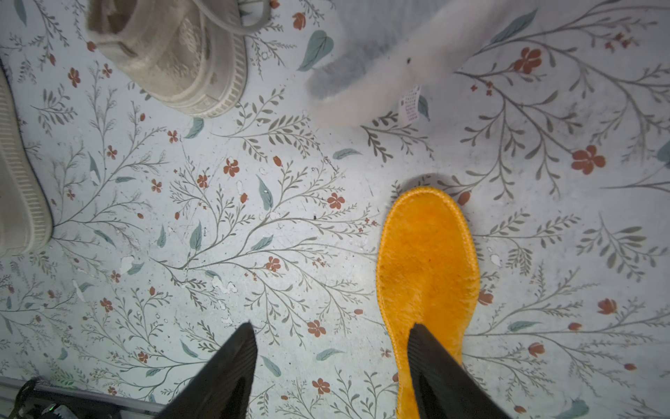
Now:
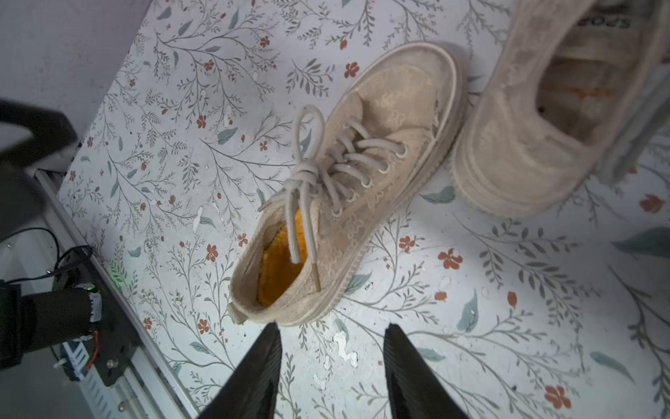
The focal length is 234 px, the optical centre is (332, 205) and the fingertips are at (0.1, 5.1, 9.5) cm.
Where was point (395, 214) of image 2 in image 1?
[182, 166]
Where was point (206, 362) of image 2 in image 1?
[163, 376]
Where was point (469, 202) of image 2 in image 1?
[213, 114]
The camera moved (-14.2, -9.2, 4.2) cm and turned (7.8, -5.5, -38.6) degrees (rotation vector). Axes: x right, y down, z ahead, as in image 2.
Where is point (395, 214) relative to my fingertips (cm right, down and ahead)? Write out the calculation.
Match in image 1: (182, 166)
Lens distortion: small
With the camera's turn undone = (182, 166) rotated by (-7.8, 5.5, 38.6) degrees = (257, 126)
Parallax in x = 257 - 395 = -138 px
Pixels from centre = 257 - 332 = -75 px
Depth = (focal length * move right - pixels from centre * move ahead) / parallax = (234 * (-14.2) - (-75) * 4.2) / (-138) = (-3322.8 - (-315)) / (-138) = -3007.8 / (-138) = 21.8 cm
Right of the camera = (x - centre x) * depth / focal length = (395 - 332) * 21.8 / 234 = 5.9 cm
Down from the camera = (y - centre y) * depth / focal length = (214 - 205) * 21.8 / 234 = 0.8 cm
Offset = (right, down, depth) - fingertips = (5.9, 0.8, 21.8) - (0.1, 5.1, 9.5) = (5.8, -4.3, 12.3) cm
If I closed now, would that point be between the fingertips? no
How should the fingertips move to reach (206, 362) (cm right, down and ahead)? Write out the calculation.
Match in image 1: (163, 376)
Lens distortion: small, but non-square pixels can throw off triangulation
Depth by eye ≈ 26.3 cm
Right of the camera ≈ -14.1 cm
Down from the camera ≈ 16.5 cm
Offset = (right, down, depth) - fingertips = (-14.1, 16.5, 26.3) - (0.1, 5.1, 9.5) = (-14.2, 11.4, 16.8) cm
If I closed now, would that point be between the fingertips? no
